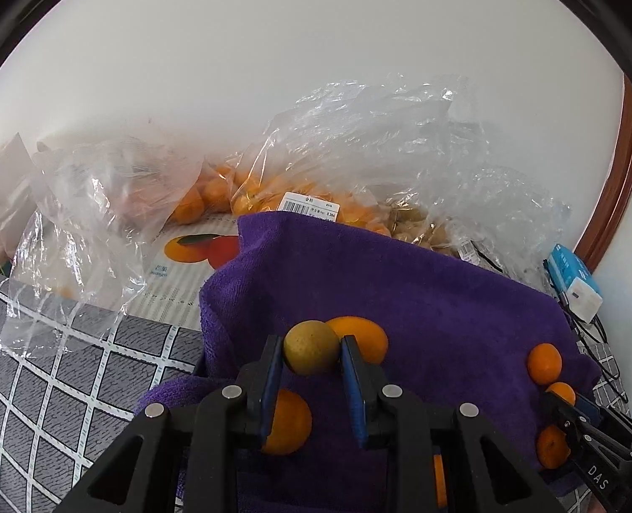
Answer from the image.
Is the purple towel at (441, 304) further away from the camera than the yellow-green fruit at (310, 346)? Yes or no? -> yes
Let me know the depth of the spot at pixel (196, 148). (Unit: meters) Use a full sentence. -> The z-distance from the camera to the spot at pixel (196, 148) is 0.299 m.
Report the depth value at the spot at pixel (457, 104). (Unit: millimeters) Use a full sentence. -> The spot at pixel (457, 104) lies at roughly 257 mm from the camera.
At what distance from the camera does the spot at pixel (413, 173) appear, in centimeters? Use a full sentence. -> The camera is separated from the spot at pixel (413, 173) by 27.9 cm.
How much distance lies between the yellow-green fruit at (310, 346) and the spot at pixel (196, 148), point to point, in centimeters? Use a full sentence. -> The actual distance between the yellow-green fruit at (310, 346) and the spot at pixel (196, 148) is close to 30.9 cm.
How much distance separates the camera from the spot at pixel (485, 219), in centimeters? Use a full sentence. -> The distance from the camera to the spot at pixel (485, 219) is 27.3 cm.
